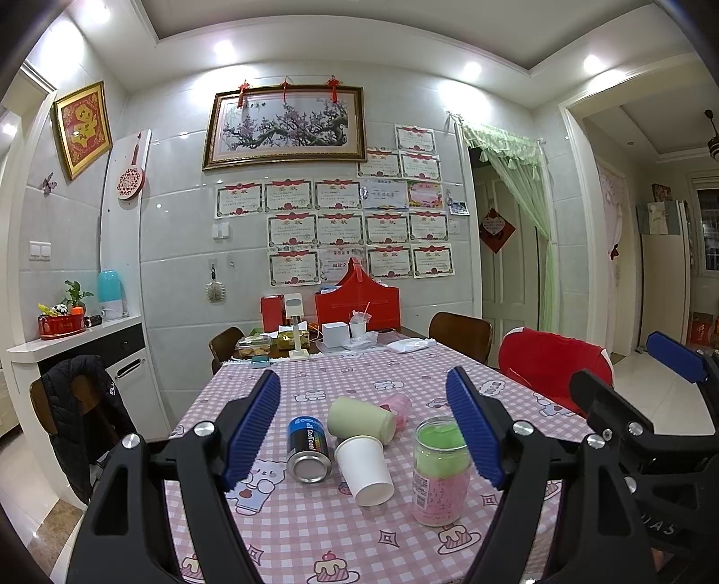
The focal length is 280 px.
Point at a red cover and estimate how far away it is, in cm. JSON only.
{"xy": [358, 289], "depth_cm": 135.4}
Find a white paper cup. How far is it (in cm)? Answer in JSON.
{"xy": [360, 455], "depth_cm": 33.8}
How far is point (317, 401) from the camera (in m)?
0.642
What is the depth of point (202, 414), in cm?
53.9
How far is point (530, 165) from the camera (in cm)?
177.9
